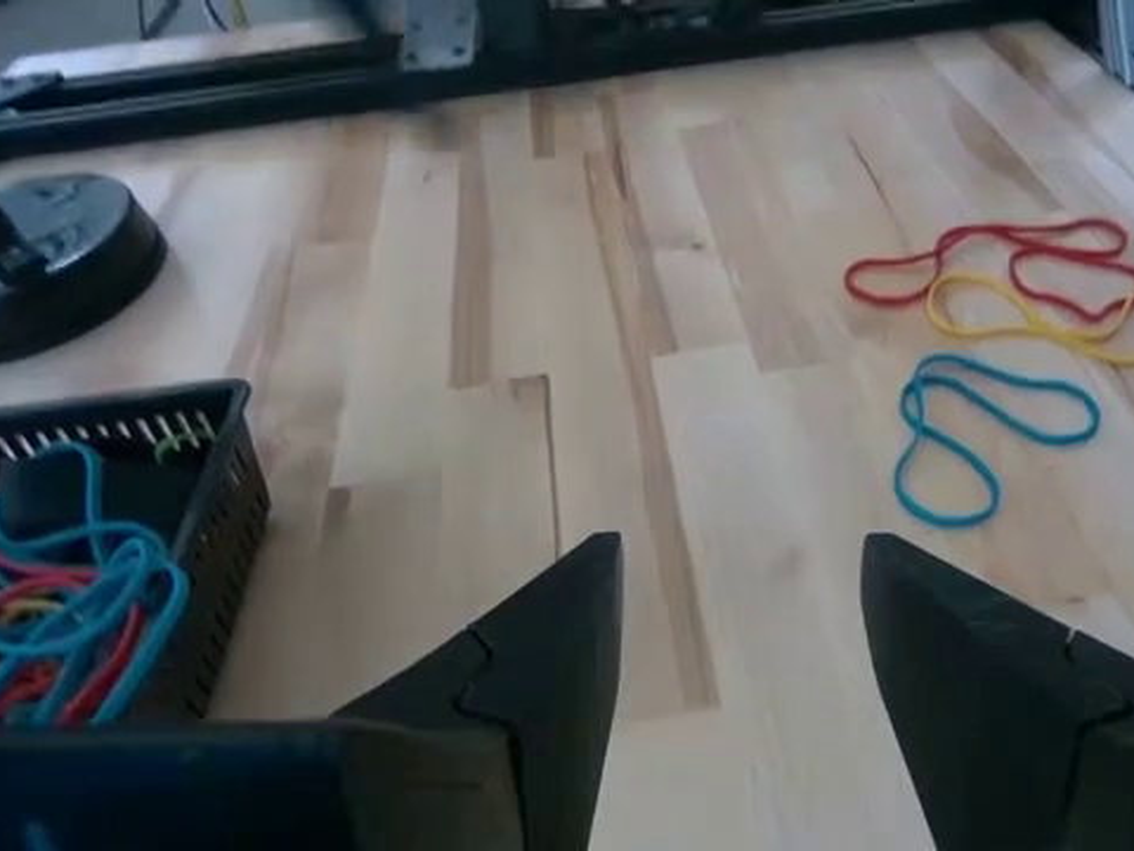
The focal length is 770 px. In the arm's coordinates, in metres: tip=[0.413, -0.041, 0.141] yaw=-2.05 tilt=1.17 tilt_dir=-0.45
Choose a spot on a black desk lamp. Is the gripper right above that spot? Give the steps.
Black desk lamp: at (41, 251)
Spot straight below the gripper: below the image
Offset right in the image ≈ -0.321 m
Offset up in the image ≈ 0.256 m
Image right, in the arm's axes = (cos(yaw), sin(yaw)) = (cos(-2.05), sin(-2.05)) = (-0.461, -0.887)
Image up, in the arm's axes = (-sin(yaw), cos(yaw)) = (0.887, -0.461)
Move = offset right * image right + offset up * image up = -0.321 * (-0.461, -0.887) + 0.256 * (0.887, -0.461) = (0.375, 0.167) m
Target = tip + move = (0.413, -0.041) + (0.375, 0.167) = (0.788, 0.126) m
Length of the move = sqrt(0.375^2 + 0.167^2) = 0.411 m
Lined up (within 0.02 m)? 0.411 >= 0.02, so no
